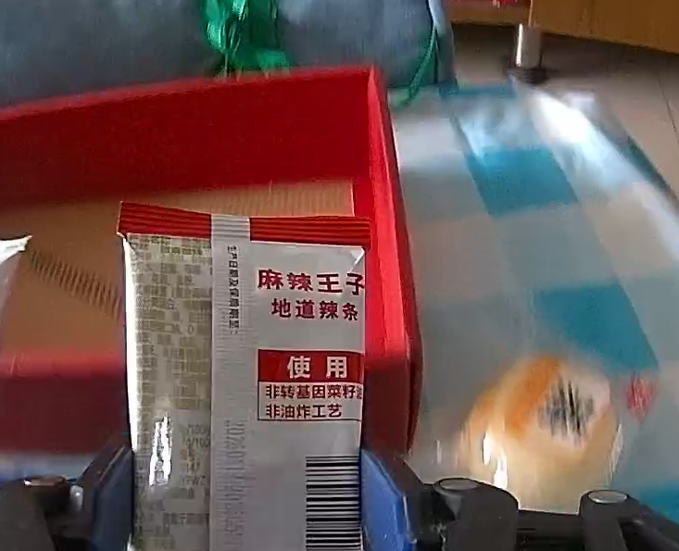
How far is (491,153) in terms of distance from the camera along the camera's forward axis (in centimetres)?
40.1

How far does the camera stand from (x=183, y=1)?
1.464ft

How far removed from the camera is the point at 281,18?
1.460ft

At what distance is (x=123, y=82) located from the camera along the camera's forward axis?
1.329 ft

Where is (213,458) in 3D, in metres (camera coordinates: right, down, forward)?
(-0.024, 0.035, 0.128)

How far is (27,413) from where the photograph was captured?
0.250 meters

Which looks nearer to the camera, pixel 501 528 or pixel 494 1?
pixel 501 528

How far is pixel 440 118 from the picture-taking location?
1.399 feet

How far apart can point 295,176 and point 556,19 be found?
58.9 cm

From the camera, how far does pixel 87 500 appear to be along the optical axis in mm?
98

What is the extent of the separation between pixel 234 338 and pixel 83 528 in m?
0.051

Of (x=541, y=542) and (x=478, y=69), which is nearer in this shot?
(x=541, y=542)

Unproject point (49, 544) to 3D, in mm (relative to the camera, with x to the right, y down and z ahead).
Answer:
(-34, 33, 73)

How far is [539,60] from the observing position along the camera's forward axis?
37.85 inches

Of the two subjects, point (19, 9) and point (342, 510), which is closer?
point (342, 510)

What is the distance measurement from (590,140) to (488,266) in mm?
125

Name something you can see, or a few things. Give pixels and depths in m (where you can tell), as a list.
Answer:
- round wrapped bun (545,419): 0.236 m
- red box (369,163)
